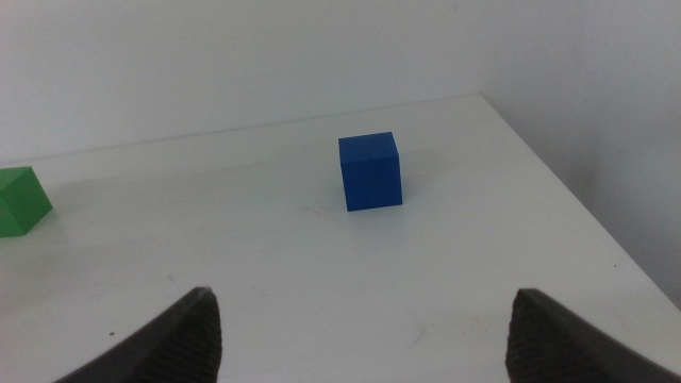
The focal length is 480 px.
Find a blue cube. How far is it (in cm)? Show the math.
Pixel: (371, 171)
Edges: (366, 135), (376, 208)
Size in pixels = √((376 − 366)² + (208 − 135)²) = 74 px
True size ≈ 6.8 cm
Depth = focal length × true size / size in pixels = 480 × 6.8 / 74 = 44.1 cm
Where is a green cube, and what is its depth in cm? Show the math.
Pixel: (21, 200)
Edges: (26, 167), (26, 233)
Size in pixels = 233 − 167 = 66 px
True size ≈ 6.7 cm
Depth = focal length × true size / size in pixels = 480 × 6.7 / 66 = 48.7 cm
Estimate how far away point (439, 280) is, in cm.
34.7
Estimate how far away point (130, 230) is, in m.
0.454
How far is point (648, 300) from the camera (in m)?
0.307
